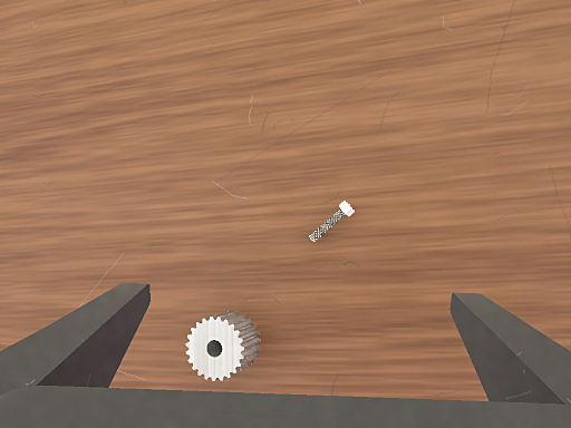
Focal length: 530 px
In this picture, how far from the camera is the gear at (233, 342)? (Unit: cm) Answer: 17.7
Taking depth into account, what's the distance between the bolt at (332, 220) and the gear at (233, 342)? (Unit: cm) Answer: 5.3
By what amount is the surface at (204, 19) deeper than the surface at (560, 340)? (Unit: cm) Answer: 4.4
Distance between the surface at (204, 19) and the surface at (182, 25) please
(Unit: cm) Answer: 1.0
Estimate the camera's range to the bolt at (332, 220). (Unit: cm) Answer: 18.4
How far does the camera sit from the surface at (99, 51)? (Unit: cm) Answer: 22.1
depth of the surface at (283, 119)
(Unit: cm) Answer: 19.5
